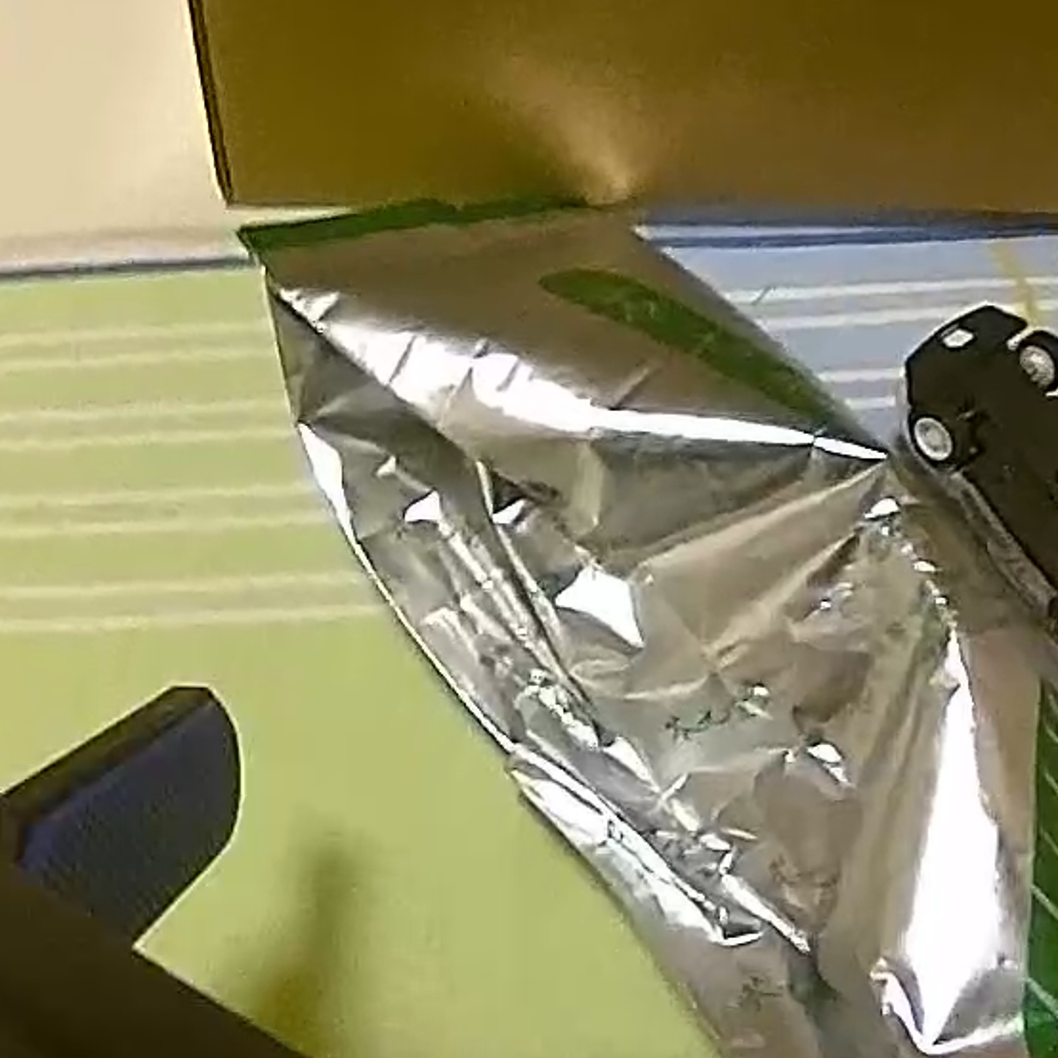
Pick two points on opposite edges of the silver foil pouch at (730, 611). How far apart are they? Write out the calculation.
Real size ≈ 6.9 cm
Endpoints: (516, 776), (912, 471)
Size in the image = √((912 - 516)² + (776 - 471)²) = 500 px
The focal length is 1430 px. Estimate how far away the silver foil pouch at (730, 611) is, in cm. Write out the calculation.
Distance = focal length · real size / size in the image = 1430 · 6.9 / 500 = 19.7 cm
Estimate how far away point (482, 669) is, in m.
0.19
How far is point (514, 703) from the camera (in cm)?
19.1
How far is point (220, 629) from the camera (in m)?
0.21
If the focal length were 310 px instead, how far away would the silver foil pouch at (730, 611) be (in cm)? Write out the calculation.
Distance = focal length · real size / size in the image = 310 · 6.9 / 500 = 4.3 cm
